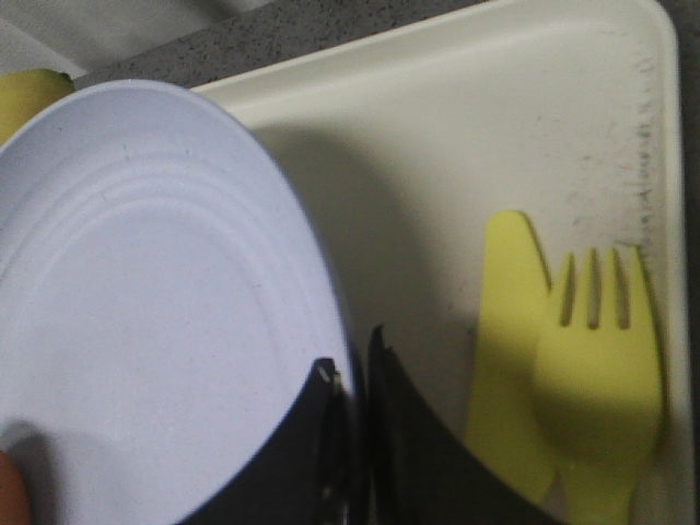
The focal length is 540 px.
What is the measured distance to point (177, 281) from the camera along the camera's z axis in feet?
0.573

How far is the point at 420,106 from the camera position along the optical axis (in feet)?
0.591

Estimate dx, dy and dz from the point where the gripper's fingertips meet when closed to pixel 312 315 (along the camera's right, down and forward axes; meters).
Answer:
(-0.012, -0.014, 0.027)

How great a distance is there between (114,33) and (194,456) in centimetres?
26.0

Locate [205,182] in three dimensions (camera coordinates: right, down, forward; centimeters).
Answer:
(-4.4, -2.1, 17.0)

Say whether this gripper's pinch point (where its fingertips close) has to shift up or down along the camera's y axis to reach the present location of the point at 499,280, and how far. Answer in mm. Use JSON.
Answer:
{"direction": "up", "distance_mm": 24}

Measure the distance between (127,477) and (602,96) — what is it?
181 mm

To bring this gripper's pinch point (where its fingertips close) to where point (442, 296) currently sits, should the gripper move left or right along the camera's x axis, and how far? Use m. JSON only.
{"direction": "right", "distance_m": 0.024}

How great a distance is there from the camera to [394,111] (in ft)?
0.609

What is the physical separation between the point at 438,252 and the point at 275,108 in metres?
0.105

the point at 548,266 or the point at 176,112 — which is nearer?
the point at 548,266

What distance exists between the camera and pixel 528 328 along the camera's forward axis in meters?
0.129

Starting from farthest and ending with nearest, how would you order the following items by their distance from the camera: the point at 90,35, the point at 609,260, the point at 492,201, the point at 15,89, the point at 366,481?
the point at 90,35, the point at 15,89, the point at 492,201, the point at 609,260, the point at 366,481

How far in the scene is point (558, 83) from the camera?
6.13 inches

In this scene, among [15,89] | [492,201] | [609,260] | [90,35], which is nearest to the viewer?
[609,260]

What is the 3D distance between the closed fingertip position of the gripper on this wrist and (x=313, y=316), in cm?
3.2

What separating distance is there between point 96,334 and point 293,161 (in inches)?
3.69

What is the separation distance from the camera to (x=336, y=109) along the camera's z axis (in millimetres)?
202

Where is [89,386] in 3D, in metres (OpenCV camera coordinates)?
(-0.090, 0.048, 0.190)

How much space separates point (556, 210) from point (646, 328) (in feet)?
0.124

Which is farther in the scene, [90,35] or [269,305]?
[90,35]

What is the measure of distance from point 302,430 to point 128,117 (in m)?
0.130

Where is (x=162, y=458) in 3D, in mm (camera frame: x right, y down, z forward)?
(-57, 64, 167)

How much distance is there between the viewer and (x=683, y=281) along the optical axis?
0.376 ft

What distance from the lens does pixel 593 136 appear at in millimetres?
144

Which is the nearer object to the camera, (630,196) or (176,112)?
(630,196)

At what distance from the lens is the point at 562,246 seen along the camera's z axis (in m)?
0.134
